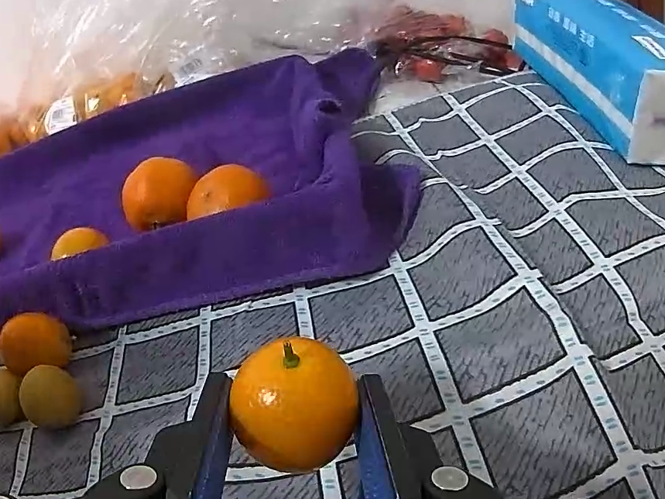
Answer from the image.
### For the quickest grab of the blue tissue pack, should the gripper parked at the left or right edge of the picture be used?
right

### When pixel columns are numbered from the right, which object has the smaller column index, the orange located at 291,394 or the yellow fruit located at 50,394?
the orange

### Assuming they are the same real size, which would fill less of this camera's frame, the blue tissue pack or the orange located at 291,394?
the blue tissue pack

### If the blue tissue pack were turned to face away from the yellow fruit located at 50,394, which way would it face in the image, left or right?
right

